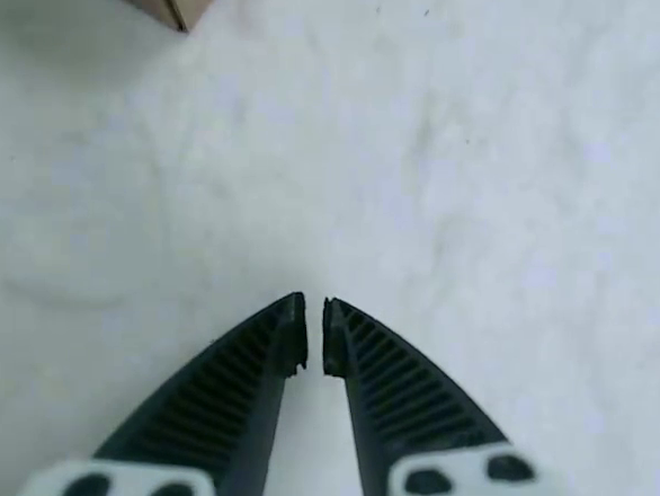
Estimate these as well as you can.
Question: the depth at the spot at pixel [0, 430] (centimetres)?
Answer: 14.2 centimetres

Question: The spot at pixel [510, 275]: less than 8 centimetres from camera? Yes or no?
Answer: No

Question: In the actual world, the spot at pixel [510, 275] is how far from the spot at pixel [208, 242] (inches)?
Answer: 3.5 inches

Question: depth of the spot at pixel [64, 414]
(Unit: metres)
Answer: 0.143 metres

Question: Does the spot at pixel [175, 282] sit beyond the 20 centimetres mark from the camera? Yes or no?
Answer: No

